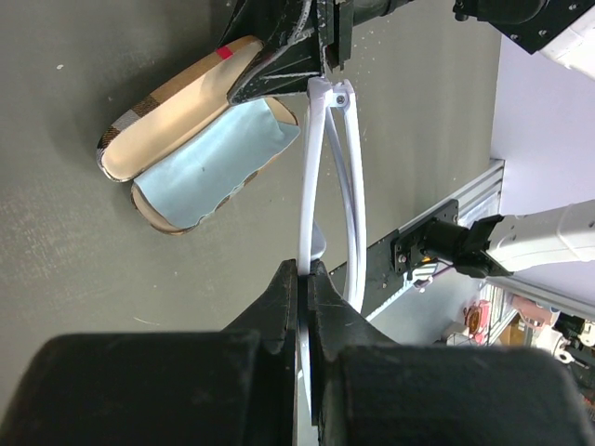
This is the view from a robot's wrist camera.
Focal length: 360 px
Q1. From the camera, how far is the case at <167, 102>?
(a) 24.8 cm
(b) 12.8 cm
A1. a

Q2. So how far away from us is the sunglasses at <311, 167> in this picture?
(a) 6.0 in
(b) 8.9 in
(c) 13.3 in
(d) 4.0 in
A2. d

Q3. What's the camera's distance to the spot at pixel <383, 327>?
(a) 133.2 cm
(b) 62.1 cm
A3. b

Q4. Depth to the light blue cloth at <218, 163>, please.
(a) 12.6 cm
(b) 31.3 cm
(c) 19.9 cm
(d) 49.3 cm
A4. b

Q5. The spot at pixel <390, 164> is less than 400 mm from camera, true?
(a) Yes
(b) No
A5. b

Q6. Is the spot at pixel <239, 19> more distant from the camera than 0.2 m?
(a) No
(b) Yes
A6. b

